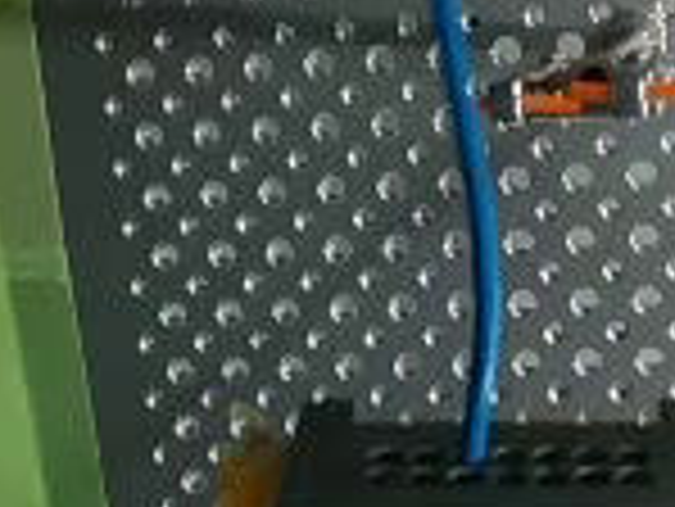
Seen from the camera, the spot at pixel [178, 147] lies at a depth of 0.456 metres.
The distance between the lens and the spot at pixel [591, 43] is 0.412 metres.
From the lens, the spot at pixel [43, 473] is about 0.496 metres away.
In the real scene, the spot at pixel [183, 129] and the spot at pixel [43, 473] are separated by 0.137 metres, point to point.
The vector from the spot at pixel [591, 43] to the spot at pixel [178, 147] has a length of 0.139 metres.
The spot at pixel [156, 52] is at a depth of 0.451 metres.
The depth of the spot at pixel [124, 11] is 0.451 metres.
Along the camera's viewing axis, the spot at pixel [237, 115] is 0.448 metres out.
